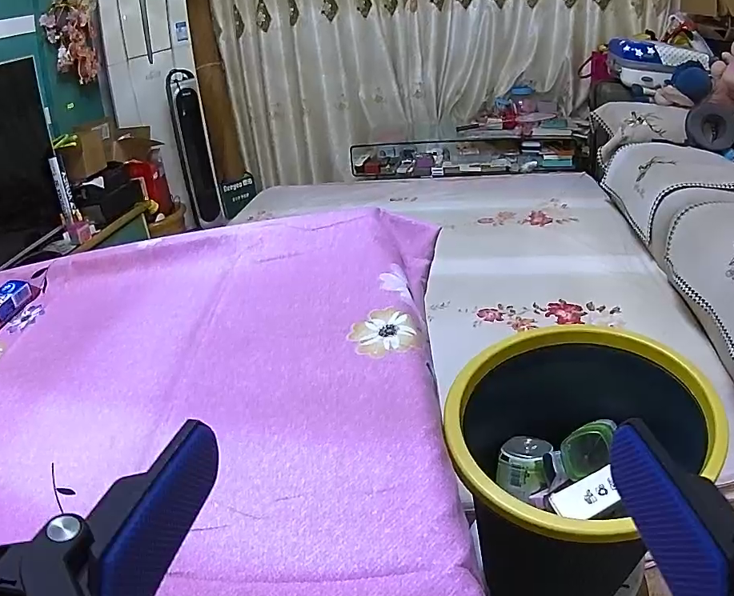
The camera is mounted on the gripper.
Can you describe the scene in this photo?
A cluttered room is seen from behind two dark gripper fingers, with a pink-covered surface on the left and a black bin with a yellow rim on the right. Behind them are a wide surface with a floral cover, a light sofa and long pale curtains. Boxes and a tall dark appliance stand on the left, and toys and other items are piled at the upper right.

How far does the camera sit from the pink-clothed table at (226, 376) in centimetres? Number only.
37.9

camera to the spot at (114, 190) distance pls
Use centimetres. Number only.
209.1

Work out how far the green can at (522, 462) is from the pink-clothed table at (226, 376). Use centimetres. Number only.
27.8

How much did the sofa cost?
The photo can't tell us that.

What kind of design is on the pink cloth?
Flowers, including a white one with a dark centre.

